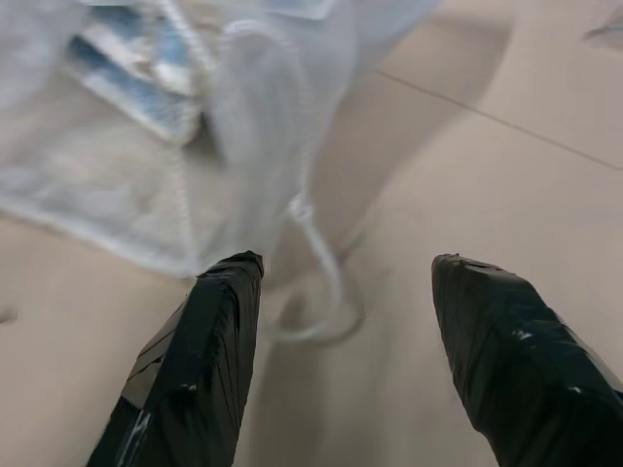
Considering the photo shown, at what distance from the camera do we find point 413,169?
0.163 metres

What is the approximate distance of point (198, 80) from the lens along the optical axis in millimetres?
113

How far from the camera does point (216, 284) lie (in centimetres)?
7.3

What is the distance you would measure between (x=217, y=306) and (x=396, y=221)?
9.3 centimetres

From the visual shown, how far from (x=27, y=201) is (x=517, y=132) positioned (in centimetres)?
21.2

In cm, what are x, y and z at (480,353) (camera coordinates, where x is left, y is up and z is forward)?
(-3.2, -2.2, 7.1)

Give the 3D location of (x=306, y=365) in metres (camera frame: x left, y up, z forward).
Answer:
(0.000, -0.037, 0.109)

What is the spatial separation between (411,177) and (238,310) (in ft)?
0.360

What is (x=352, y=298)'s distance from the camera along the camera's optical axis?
0.401 ft

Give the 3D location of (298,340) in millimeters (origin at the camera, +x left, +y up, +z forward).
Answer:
(3, -31, 113)

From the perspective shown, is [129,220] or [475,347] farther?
[129,220]

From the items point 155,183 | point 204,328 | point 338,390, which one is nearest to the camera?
point 204,328

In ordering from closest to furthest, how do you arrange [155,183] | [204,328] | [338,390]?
[204,328] < [338,390] < [155,183]

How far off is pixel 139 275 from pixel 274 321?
0.045 metres

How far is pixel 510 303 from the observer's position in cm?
6.8

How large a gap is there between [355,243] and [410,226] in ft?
0.077

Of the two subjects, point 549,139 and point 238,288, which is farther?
point 549,139

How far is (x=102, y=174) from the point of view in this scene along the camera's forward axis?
0.146m

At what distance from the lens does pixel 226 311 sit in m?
0.068

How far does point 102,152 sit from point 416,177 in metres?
0.128

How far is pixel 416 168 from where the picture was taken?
0.163 m

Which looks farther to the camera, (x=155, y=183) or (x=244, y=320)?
(x=155, y=183)

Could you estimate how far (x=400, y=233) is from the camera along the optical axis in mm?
141
